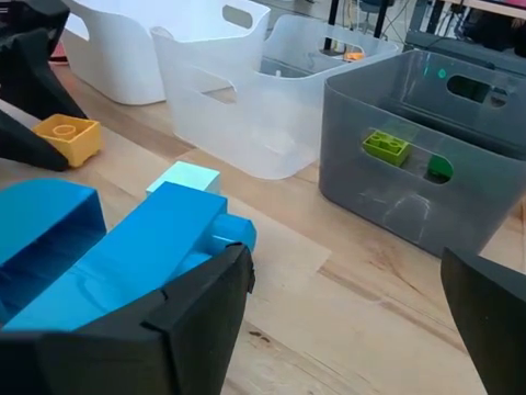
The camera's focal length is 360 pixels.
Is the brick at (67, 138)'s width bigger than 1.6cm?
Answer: yes
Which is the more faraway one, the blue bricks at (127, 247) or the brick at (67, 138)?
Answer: the brick
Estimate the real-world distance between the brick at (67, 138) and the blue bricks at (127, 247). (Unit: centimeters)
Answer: about 13.8cm
